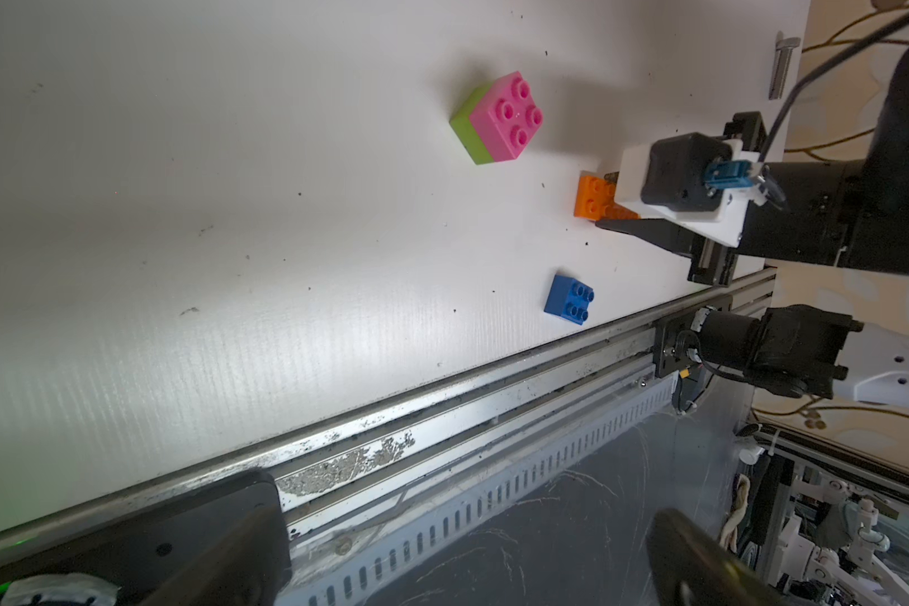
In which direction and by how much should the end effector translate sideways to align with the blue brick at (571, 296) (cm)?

right by 8.7 centimetres

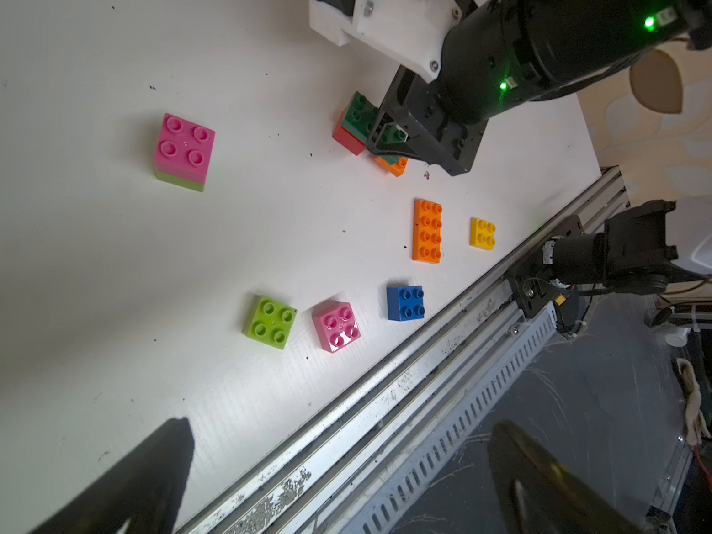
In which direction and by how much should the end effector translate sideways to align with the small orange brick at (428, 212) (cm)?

right by 9.9 centimetres

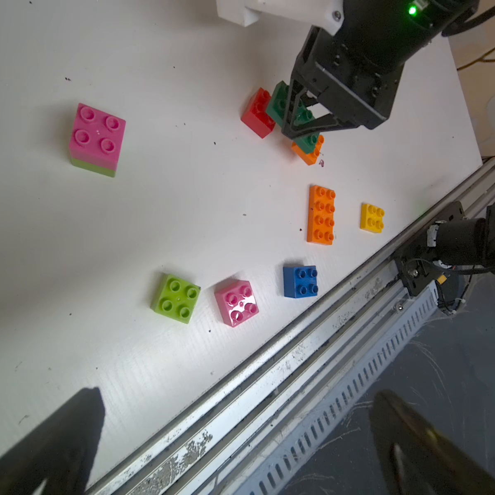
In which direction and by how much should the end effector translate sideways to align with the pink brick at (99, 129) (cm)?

left by 9.6 centimetres

